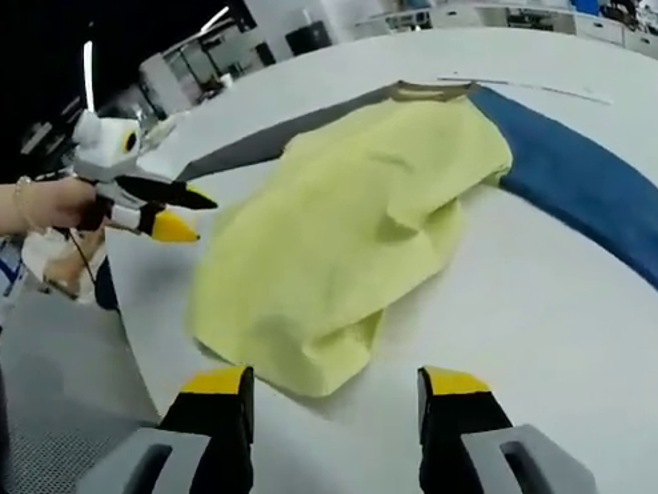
**Would you say pixel (200, 184) or pixel (346, 452) is farther from the camera?**
pixel (200, 184)

**Depth of pixel (378, 12) from the viewer? (in cm)**
182.1

**In three-dimensional space, how far apart are pixel (200, 184) and pixel (346, 452)? (in cm)**
46.3

**Guess how far pixel (299, 116) is from the lens. (in cm)**
47.2

**Camera distance of pixel (565, 292)? (in cm)**
12.3

